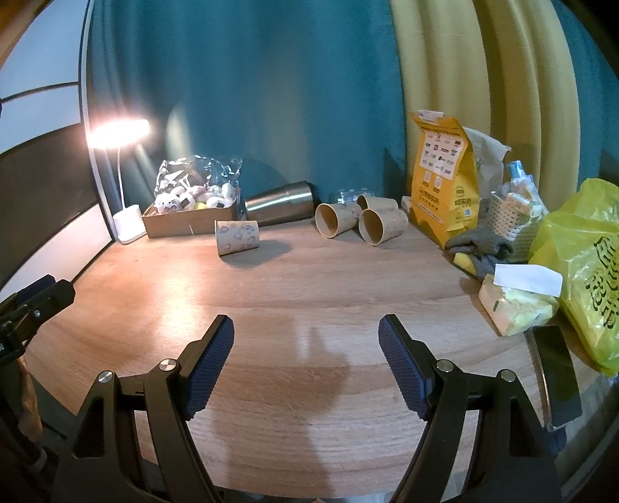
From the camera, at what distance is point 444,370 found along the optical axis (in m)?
0.068

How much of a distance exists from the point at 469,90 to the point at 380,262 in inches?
19.86

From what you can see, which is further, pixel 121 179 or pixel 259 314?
pixel 121 179

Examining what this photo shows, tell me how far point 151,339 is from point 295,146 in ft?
1.666

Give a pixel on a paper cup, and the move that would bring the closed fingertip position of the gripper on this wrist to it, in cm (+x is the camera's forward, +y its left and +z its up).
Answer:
(237, 237), offset (30.5, 13.0, 6.7)

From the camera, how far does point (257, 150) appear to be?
54.7 cm

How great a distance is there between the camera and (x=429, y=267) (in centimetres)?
38.3

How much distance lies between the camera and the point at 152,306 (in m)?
0.334

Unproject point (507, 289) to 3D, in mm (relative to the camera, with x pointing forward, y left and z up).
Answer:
(235, -271, -48)

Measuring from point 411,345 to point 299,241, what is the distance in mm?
414

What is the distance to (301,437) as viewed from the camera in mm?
179

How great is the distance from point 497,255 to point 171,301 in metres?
0.540

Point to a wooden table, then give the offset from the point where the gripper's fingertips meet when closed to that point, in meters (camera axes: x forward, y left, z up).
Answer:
(309, 309), offset (0.198, -0.003, -0.042)

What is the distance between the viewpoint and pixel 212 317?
318 mm

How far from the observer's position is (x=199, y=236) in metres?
0.533

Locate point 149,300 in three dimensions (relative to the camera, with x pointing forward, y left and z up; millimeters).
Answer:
(346, 274, -81)

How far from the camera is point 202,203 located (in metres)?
0.528

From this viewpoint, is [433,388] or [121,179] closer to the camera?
[433,388]

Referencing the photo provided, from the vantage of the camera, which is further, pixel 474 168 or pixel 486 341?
pixel 474 168
